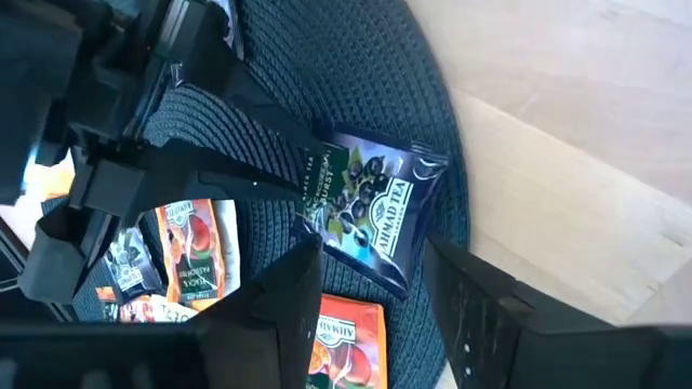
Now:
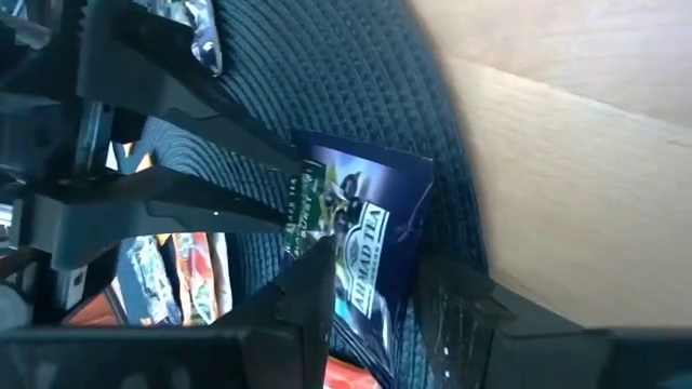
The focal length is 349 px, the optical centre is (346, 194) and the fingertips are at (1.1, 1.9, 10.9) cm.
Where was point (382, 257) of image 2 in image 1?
[406, 215]
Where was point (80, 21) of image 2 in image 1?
[168, 8]
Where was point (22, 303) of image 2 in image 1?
[79, 257]
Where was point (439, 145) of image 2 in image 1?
[444, 146]
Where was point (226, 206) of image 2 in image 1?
[262, 178]
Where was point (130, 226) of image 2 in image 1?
[182, 191]
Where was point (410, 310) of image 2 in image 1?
[418, 267]
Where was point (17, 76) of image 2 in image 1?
[115, 56]
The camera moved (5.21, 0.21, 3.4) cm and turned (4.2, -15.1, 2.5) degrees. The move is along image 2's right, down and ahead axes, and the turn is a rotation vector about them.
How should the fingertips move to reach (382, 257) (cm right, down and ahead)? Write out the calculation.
Match in image 1: (406, 215)
Lens distortion: small
Without the rotation = (406, 215) rotated by (-4.2, 15.1, -2.5) degrees = (510, 239)
Parallax in x = 510 - 382 = 128 px
Pixels from centre = 510 - 346 = 164 px
Depth = (focal length * move right - pixels from centre * move ahead) / parallax = (349 * 5.21 - 164 * 3.4) / 128 = (1818.29 - 557.6) / 128 = 1260.69 / 128 = 9.8 cm
Right of the camera = (x - centre x) * depth / focal length = (382 - 346) * 9.8 / 349 = 1.0 cm
Down from the camera = (y - centre y) * depth / focal length = (257 - 194) * 9.8 / 349 = 1.8 cm
Offset = (right, down, depth) - fingertips = (1.0, 1.8, 9.8) - (1.1, 1.9, 10.9) = (-0.1, -0.1, -1.1) cm
Between the fingers? yes
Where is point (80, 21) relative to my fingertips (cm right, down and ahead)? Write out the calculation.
Match in image 1: (168, 8)
Lens distortion: small
Without the rotation = (168, 8) rotated by (-4.2, 15.1, -2.5) degrees = (270, 60)
Parallax in x = 270 - 80 = 190 px
Pixels from centre = 270 - 346 = -76 px
Depth = (focal length * move right - pixels from centre * move ahead) / parallax = (349 * 5.21 - (-76) * 3.4) / 190 = (1818.29 - (-258.4)) / 190 = 2076.69 / 190 = 10.9 cm
Right of the camera = (x - centre x) * depth / focal length = (80 - 346) * 10.9 / 349 = -8.3 cm
Down from the camera = (y - centre y) * depth / focal length = (21 - 194) * 10.9 / 349 = -5.4 cm
Offset = (right, down, depth) - fingertips = (-8.3, -5.4, 10.9) - (1.1, 1.9, 10.9) = (-9.4, -7.3, 0.0) cm
Between the fingers? no
